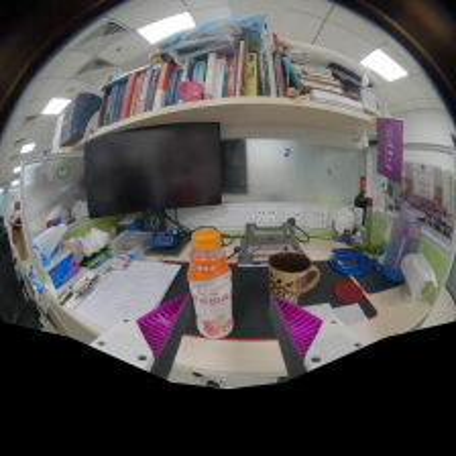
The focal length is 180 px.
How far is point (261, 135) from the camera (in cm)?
65.3
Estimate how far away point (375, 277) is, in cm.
36.1
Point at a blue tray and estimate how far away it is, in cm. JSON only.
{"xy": [359, 263], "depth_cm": 44.6}
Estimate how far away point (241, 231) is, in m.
0.77
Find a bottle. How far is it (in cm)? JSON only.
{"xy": [210, 283], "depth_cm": 23.8}
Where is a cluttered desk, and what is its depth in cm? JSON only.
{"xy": [241, 298], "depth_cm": 39.6}
